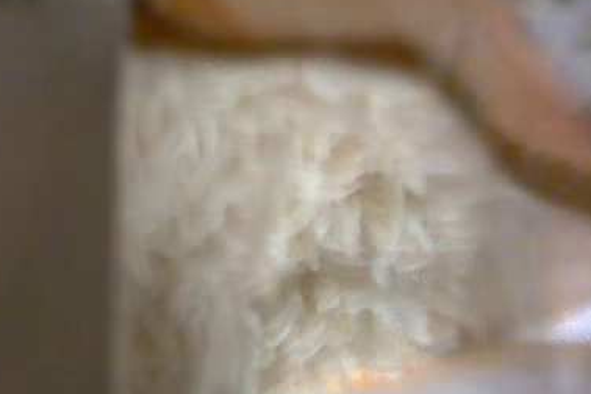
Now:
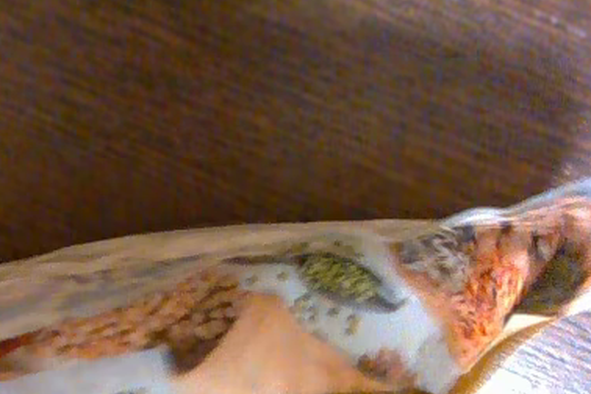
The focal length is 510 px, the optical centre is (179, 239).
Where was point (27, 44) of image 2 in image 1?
out of view
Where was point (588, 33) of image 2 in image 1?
out of view
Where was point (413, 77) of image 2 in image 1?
out of view
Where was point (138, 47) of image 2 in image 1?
out of view
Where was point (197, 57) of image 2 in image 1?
out of view
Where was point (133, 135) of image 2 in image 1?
out of view
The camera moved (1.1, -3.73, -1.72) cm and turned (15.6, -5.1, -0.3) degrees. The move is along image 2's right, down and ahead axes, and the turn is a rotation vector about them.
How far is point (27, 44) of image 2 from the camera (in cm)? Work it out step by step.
Same point in image 1: out of view, so can't triangulate
Depth by eye ≈ 7.5 cm
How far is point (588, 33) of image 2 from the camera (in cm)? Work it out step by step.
Same point in image 1: out of view, so can't triangulate
Depth by eye ≈ 7.3 cm
